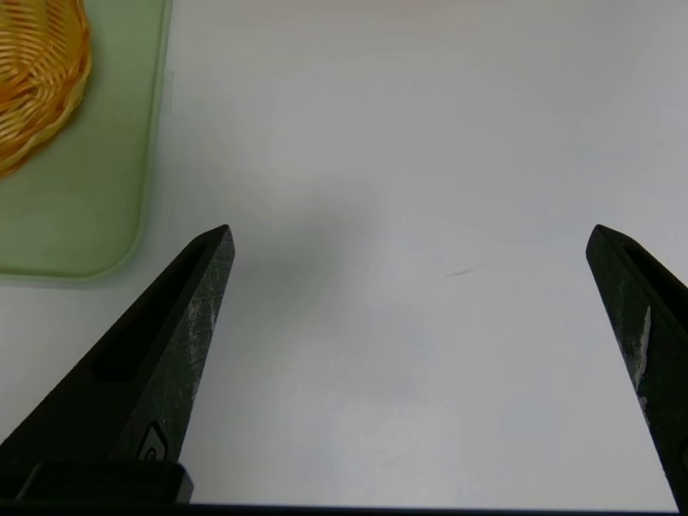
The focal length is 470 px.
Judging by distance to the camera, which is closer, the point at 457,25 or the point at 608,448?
the point at 608,448

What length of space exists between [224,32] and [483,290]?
9.63 inches

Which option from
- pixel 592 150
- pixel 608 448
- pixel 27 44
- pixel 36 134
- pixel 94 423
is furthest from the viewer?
pixel 592 150

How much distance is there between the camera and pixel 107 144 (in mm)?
292

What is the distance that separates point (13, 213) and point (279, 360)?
0.18m

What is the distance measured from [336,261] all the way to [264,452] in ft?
0.40

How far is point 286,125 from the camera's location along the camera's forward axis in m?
0.31

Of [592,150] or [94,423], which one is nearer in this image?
[94,423]

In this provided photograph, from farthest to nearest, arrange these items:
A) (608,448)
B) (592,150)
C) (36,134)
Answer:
(592,150)
(608,448)
(36,134)

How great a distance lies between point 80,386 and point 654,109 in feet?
1.37

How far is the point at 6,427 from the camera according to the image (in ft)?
0.86

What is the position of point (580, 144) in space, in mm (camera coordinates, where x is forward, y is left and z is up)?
(335, -176, 84)

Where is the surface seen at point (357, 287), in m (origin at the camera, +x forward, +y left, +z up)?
(0.299, -0.009, -0.019)

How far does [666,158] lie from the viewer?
0.34 m

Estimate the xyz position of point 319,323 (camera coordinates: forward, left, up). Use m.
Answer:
(0.292, 0.015, -0.041)

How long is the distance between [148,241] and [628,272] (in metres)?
0.26

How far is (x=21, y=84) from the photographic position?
0.28 m

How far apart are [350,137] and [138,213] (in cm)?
14.2

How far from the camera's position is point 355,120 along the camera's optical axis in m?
0.32

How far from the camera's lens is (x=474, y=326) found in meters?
0.30

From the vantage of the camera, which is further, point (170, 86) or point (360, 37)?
point (360, 37)

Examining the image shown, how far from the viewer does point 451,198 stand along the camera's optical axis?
0.32 metres

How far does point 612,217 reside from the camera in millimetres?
329
